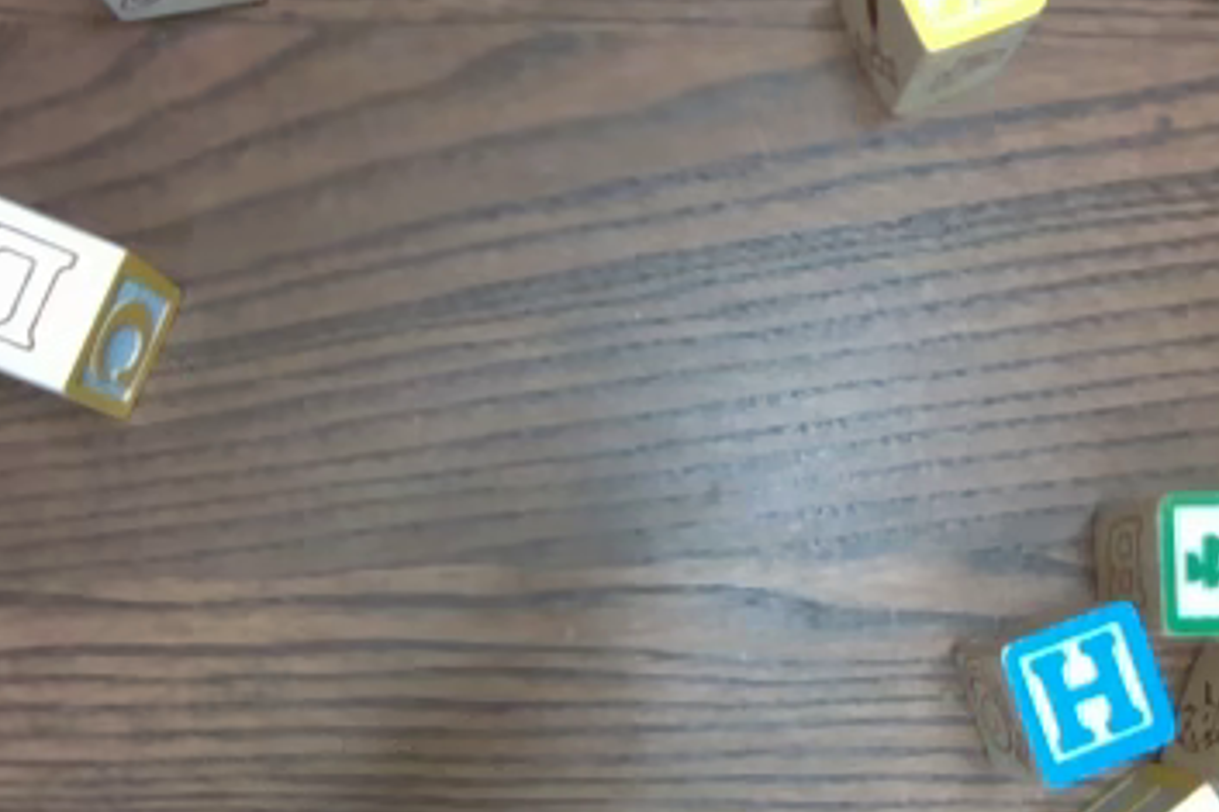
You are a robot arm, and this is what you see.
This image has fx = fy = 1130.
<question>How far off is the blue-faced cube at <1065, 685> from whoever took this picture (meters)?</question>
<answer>0.222 meters</answer>
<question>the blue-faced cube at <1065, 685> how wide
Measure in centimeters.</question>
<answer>3.7 centimeters</answer>
